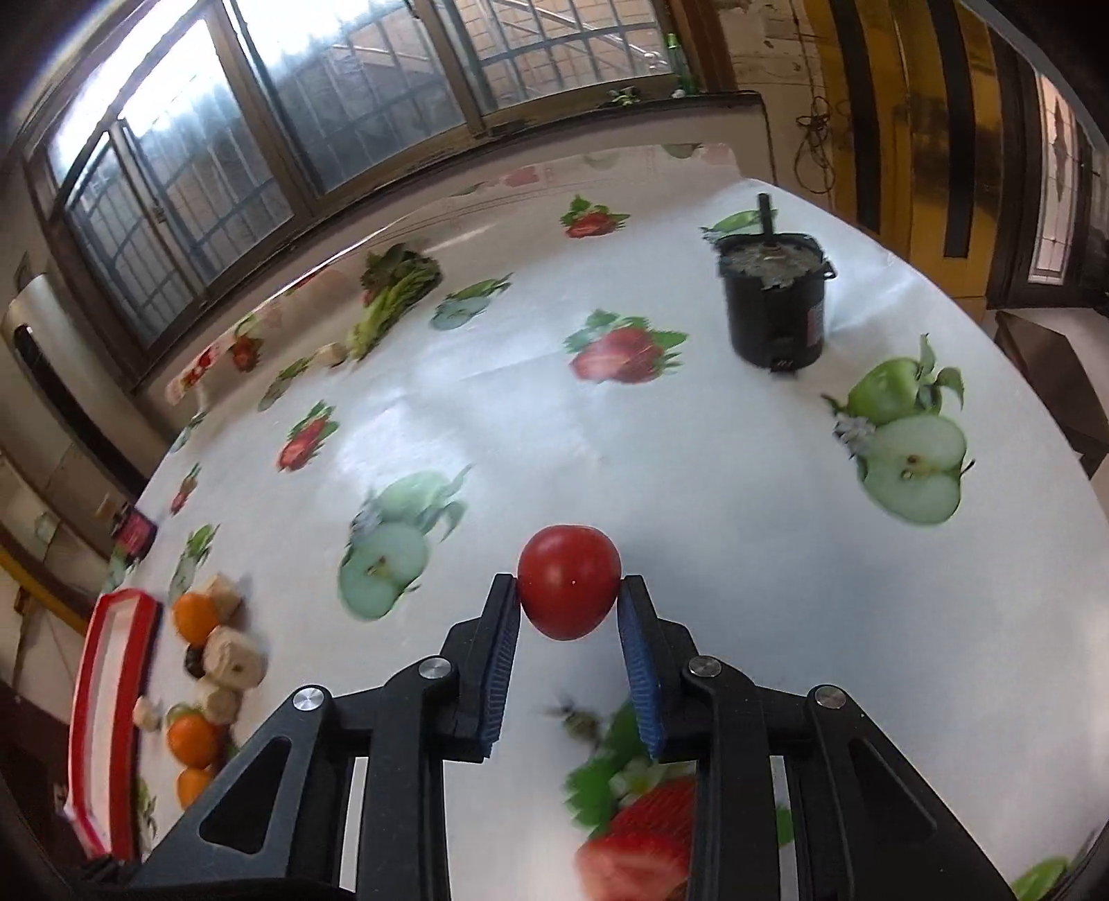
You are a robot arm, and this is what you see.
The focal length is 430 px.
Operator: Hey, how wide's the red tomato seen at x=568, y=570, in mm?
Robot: 28 millimetres.
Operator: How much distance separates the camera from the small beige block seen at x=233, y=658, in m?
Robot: 0.165 metres.
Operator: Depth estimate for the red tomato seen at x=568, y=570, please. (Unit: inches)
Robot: 4.5 inches.
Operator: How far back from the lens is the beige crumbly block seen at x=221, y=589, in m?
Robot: 0.202 metres.
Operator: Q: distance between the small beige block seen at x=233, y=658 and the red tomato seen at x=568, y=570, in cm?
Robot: 20.5 centimetres.
